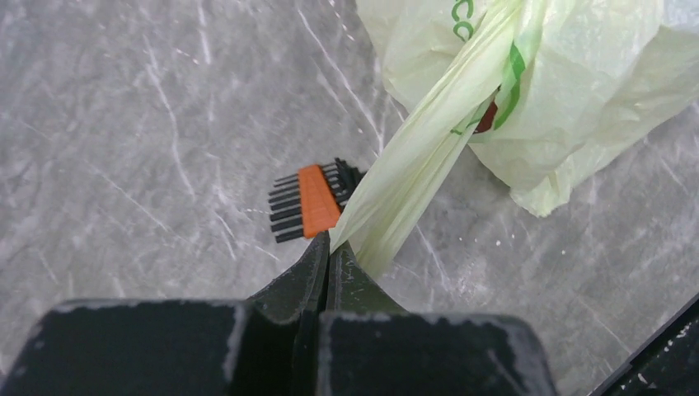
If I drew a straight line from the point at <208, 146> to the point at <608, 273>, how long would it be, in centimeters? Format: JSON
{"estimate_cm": 30.1}
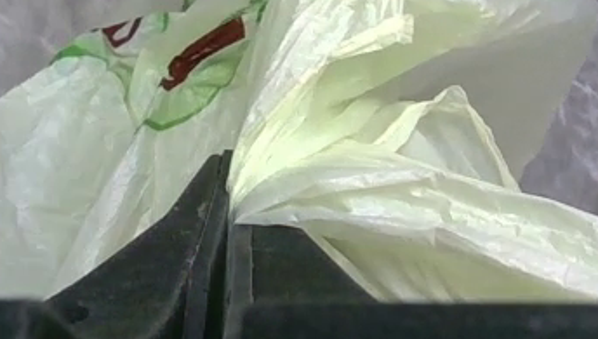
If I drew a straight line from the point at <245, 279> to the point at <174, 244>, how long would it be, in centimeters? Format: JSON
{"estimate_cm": 1.6}
